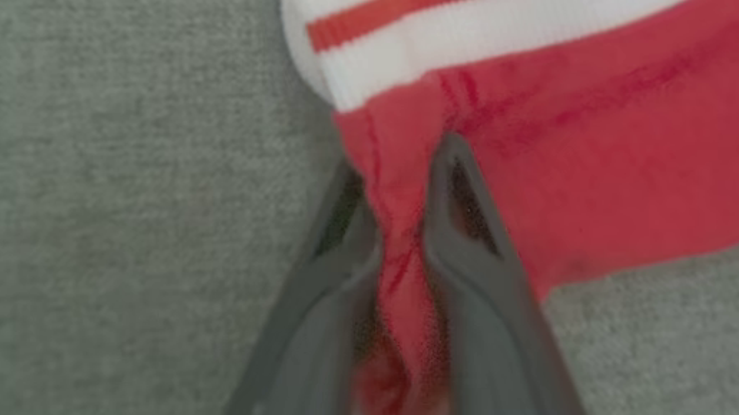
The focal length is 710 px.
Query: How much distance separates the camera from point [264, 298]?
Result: About 9 cm
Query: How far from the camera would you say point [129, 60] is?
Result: About 9 cm
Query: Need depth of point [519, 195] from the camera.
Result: About 9 cm
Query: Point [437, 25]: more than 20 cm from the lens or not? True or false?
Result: False
